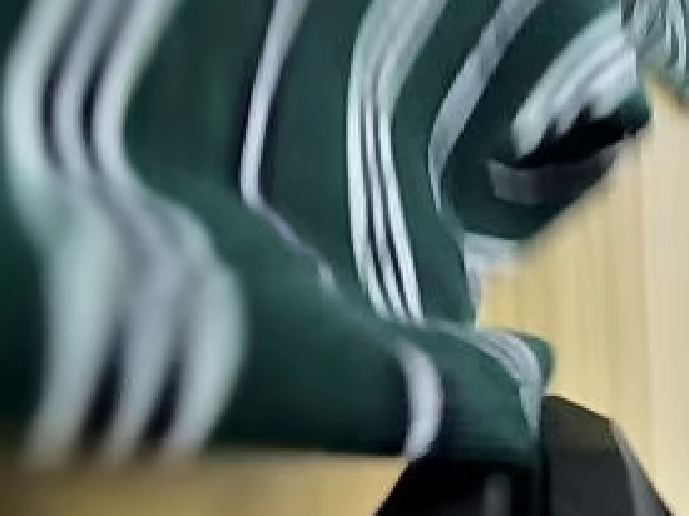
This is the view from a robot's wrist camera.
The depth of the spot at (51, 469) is 98 mm.
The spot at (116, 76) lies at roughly 108 mm from the camera.
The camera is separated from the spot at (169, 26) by 113 mm.
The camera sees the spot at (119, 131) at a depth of 107 mm.
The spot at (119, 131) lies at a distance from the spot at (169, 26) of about 17 mm.
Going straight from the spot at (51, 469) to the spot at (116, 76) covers 51 mm.
